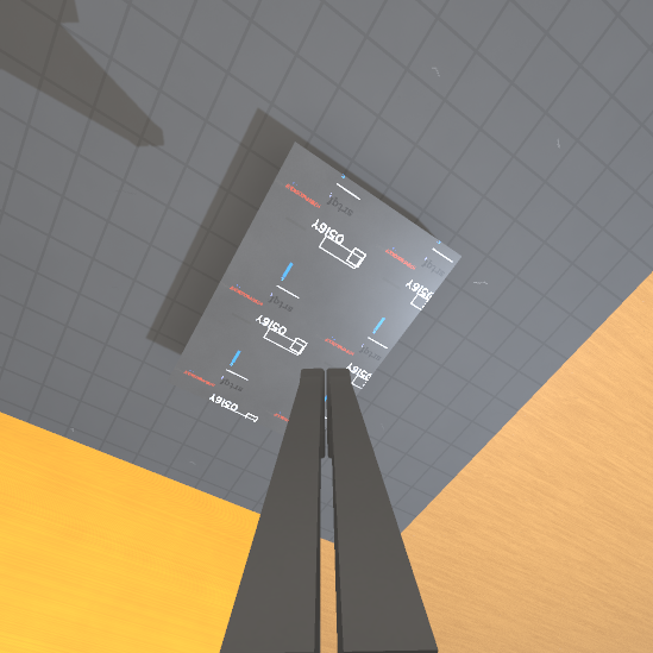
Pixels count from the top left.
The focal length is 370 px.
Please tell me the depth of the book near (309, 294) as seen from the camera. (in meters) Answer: Estimated at 0.239 meters.
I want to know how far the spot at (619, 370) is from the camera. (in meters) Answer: I'd say 1.246 meters.
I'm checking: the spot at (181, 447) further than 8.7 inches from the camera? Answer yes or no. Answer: yes
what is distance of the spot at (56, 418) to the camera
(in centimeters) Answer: About 30.7 centimeters.
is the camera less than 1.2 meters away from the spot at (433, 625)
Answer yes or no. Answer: no
